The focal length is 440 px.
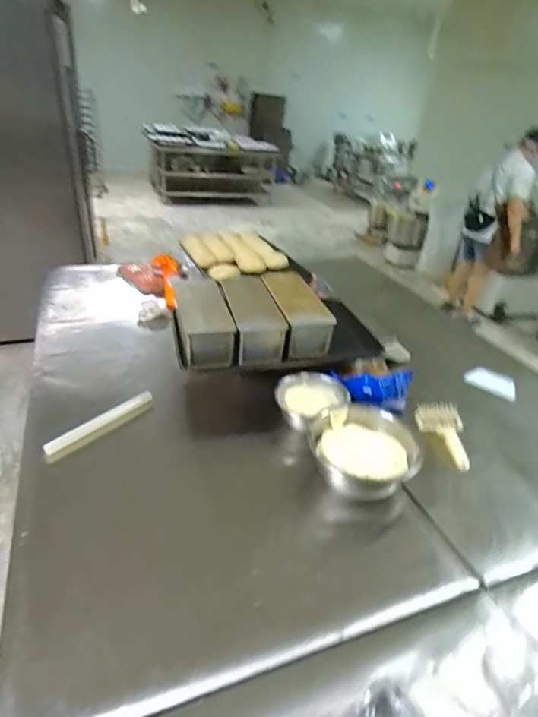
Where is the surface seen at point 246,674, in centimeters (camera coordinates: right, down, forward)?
(-3.4, 48.4, 66.9)

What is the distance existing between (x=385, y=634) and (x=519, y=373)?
1.197m

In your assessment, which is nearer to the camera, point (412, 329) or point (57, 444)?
point (57, 444)

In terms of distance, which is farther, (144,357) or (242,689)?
(144,357)

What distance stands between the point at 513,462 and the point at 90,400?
1157 mm

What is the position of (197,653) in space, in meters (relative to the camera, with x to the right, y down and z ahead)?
(-0.113, 0.466, 0.689)

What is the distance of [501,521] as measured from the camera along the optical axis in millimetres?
951

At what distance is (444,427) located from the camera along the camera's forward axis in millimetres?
1179

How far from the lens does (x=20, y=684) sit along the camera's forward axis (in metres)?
0.629

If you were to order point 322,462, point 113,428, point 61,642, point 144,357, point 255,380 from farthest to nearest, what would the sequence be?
point 144,357, point 255,380, point 113,428, point 322,462, point 61,642

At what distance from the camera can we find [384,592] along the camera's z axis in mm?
826

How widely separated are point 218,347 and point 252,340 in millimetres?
95

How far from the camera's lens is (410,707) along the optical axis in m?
0.581

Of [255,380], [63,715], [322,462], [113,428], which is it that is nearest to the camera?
[63,715]

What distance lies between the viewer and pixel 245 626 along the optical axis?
728mm

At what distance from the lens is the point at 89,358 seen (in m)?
1.366

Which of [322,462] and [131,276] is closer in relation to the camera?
[322,462]

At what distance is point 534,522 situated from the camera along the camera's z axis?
94.9 centimetres

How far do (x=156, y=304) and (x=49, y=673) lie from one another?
1262 mm

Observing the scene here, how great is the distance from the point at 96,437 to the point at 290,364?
0.559 metres

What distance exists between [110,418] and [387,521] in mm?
725

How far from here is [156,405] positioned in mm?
1227

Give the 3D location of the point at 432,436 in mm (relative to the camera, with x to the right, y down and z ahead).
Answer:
(440, 209, 1172)
